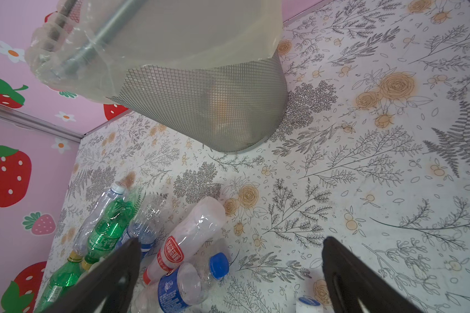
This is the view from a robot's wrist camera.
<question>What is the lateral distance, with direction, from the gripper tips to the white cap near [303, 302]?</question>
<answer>Right: 8.6 centimetres</answer>
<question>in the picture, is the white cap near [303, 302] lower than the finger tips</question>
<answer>Yes</answer>
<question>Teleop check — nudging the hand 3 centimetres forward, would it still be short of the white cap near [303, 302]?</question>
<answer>Yes</answer>
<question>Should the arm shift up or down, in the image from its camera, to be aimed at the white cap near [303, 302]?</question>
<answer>Down</answer>
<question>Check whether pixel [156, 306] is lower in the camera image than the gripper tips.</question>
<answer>Yes</answer>
